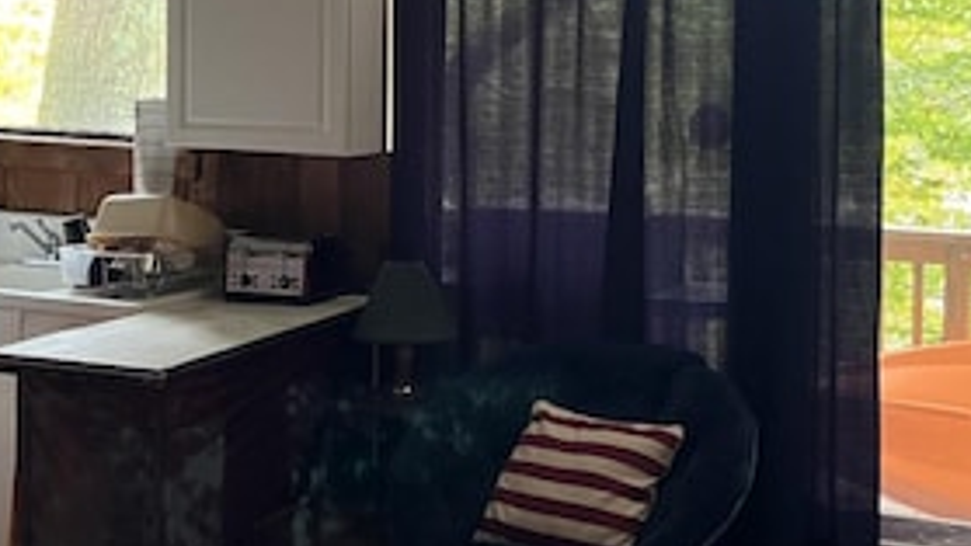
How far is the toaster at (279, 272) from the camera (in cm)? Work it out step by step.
Opposite edges: (223, 269), (322, 269)
True span ~ 27.1 cm
Apparent span = 322 - 223 = 99 px
Focal length ~ 1670 px
Depth = focal length * true span / apparent span = 1670 * 27.1 / 99 = 457.1 cm
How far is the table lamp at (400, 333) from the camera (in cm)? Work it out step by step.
Opposite edges: (406, 259), (406, 394)
True span ~ 34.3 cm
Apparent span = 394 - 259 = 135 px
Depth = focal length * true span / apparent span = 1670 * 34.3 / 135 = 424.3 cm
